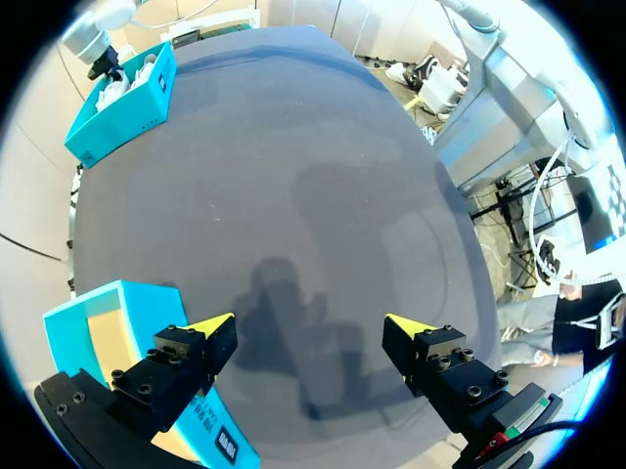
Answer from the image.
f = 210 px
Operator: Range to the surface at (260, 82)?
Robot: 42.9 centimeters
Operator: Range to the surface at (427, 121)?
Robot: 162.5 centimeters
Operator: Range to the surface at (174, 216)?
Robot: 31.0 centimeters
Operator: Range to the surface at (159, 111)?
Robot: 32.2 centimeters
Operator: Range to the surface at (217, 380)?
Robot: 25.1 centimeters
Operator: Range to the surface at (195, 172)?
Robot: 33.7 centimeters
